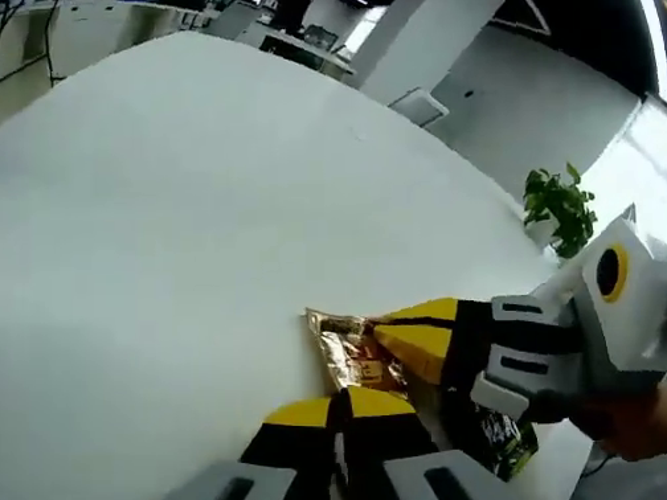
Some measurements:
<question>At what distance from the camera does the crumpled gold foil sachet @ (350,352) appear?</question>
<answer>The camera is 142 millimetres from the crumpled gold foil sachet @ (350,352).</answer>
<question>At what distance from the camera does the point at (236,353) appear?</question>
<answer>The camera is 117 millimetres from the point at (236,353).</answer>
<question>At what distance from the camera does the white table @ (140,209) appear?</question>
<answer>The camera is 140 millimetres from the white table @ (140,209).</answer>
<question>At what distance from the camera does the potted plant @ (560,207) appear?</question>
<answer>The camera is 733 millimetres from the potted plant @ (560,207).</answer>
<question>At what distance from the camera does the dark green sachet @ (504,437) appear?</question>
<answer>The camera is 144 millimetres from the dark green sachet @ (504,437).</answer>
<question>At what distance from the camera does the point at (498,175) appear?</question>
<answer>The camera is 2457 millimetres from the point at (498,175).</answer>
